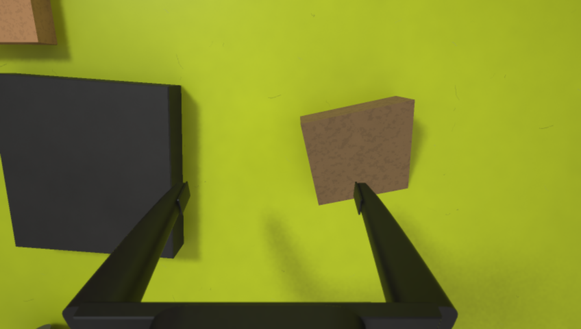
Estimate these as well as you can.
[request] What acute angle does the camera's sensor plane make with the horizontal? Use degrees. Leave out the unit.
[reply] 15
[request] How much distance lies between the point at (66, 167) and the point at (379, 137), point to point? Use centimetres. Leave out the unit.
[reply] 21.7
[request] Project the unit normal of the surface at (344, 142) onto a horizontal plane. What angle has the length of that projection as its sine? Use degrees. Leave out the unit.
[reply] 29
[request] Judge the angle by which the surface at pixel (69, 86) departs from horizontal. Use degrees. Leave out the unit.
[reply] 0
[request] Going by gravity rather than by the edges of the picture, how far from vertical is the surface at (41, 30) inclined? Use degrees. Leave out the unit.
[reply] 0
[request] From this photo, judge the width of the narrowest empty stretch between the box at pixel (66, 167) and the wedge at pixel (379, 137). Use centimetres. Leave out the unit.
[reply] 8.7
